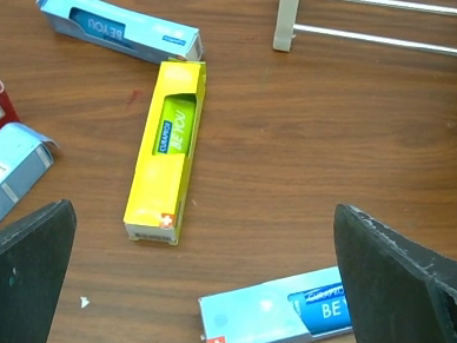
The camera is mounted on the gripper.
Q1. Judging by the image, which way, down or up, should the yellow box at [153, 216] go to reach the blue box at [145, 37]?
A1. up

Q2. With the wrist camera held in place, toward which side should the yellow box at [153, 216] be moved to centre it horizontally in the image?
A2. right

